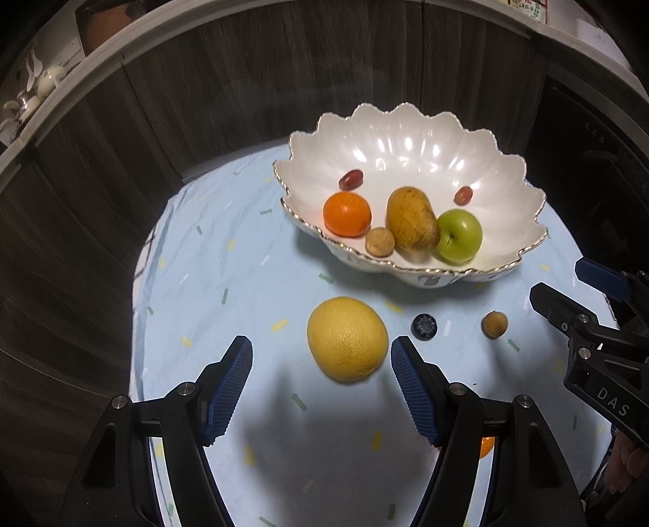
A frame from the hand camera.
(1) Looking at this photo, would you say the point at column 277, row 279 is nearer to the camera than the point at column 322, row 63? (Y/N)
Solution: Y
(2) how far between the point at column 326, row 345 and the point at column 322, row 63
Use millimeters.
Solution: Approx. 490 mm
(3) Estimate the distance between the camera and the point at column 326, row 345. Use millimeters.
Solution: Approx. 151 mm
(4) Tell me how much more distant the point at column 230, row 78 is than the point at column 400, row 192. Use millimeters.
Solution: Approx. 126 mm
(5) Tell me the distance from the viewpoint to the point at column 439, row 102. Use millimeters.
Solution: Approx. 439 mm
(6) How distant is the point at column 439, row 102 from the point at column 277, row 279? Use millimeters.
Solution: Approx. 565 mm
